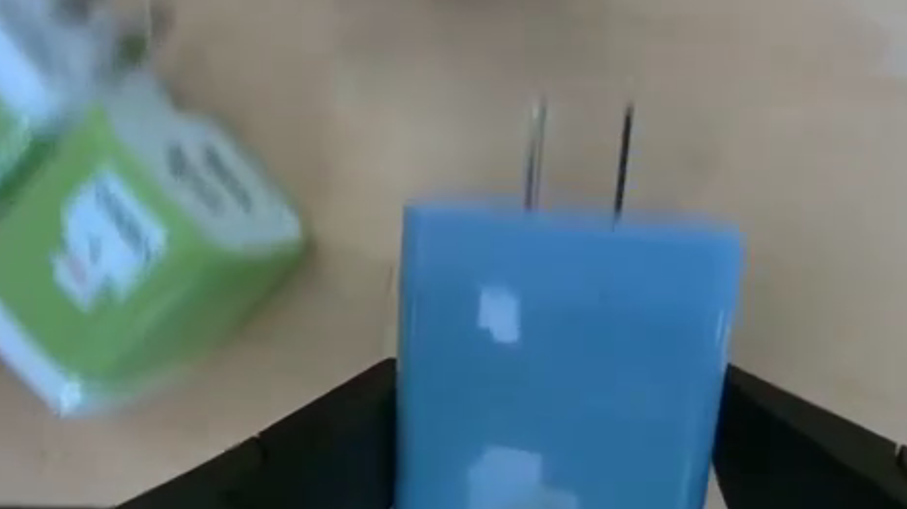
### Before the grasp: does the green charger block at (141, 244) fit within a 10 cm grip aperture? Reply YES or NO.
YES

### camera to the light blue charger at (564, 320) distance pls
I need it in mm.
about 83 mm

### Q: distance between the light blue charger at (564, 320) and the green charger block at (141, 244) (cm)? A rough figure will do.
about 6 cm

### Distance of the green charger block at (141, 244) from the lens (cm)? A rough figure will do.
about 9 cm

